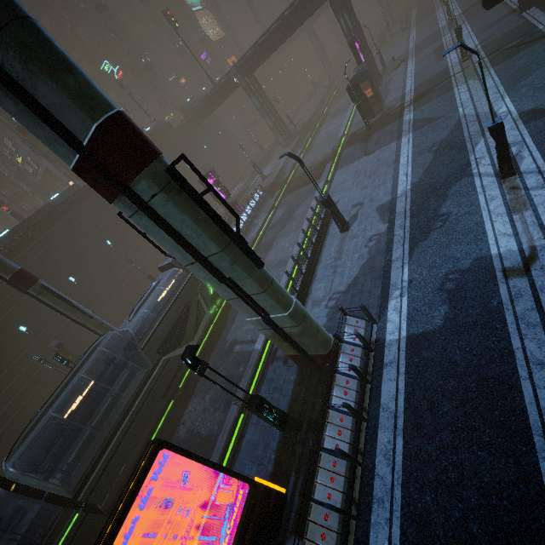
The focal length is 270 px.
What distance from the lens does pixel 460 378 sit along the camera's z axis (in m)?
7.77

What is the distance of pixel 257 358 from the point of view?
14242mm

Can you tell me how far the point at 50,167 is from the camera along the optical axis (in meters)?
38.2

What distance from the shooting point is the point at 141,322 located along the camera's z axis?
18016 millimetres

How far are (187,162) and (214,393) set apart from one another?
13645 mm

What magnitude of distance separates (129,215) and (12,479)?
1429cm

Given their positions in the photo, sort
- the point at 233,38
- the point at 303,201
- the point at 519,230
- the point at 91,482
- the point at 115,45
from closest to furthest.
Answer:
the point at 519,230
the point at 91,482
the point at 303,201
the point at 115,45
the point at 233,38

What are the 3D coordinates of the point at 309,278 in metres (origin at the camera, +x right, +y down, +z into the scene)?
(2.05, 0.31, 15.10)

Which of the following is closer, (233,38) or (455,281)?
(455,281)

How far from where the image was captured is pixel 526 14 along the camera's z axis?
20719mm

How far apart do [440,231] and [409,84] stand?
22.7 m

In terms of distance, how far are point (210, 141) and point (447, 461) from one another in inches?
2031

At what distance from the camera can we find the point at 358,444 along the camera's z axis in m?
8.20

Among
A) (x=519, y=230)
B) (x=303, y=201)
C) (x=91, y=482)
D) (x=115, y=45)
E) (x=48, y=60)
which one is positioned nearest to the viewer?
(x=48, y=60)

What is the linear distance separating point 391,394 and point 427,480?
2.27 m

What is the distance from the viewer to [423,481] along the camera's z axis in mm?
6797

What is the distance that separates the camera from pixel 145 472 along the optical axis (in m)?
6.00

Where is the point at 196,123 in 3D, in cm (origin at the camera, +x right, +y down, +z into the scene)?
(-1194, -2341, 4269)

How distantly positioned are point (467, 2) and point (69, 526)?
2283 inches

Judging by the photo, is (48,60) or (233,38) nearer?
(48,60)

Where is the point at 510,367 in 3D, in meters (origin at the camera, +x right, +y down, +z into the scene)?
(6.32, 2.52, 7.23)

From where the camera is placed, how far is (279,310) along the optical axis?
8586 millimetres

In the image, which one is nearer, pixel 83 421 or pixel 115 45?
pixel 83 421
